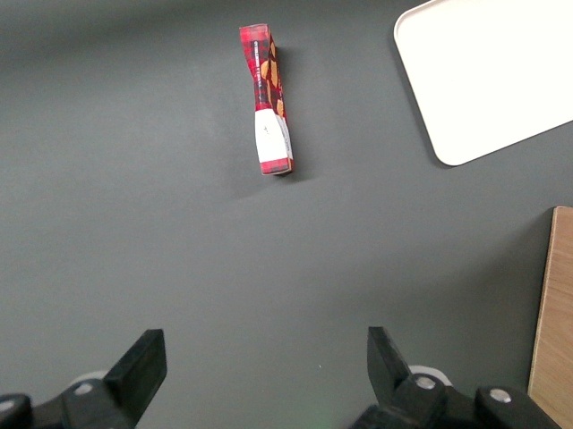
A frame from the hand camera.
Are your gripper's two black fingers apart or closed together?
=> They are apart, with a wide gap between them.
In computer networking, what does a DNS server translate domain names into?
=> IP addresses
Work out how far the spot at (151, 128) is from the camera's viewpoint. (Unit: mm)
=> around 599 mm
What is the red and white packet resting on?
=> The grey surface
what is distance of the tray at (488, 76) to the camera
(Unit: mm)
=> around 565 mm
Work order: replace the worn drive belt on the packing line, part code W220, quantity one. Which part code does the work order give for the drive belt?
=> W220
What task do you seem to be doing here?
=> Possibly picking up a snack packet
